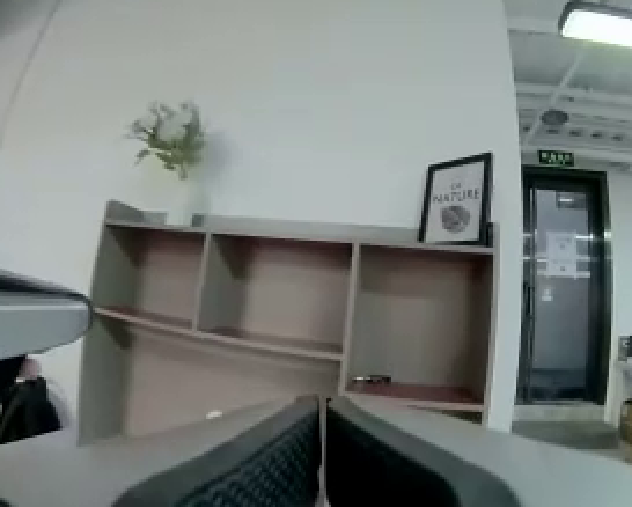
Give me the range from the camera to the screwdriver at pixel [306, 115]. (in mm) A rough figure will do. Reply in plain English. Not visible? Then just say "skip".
skip
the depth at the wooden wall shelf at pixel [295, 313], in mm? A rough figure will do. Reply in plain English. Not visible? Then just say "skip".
The estimated depth of the wooden wall shelf at pixel [295, 313] from the camera is 820 millimetres.
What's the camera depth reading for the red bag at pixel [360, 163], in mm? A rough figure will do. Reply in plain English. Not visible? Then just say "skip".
skip
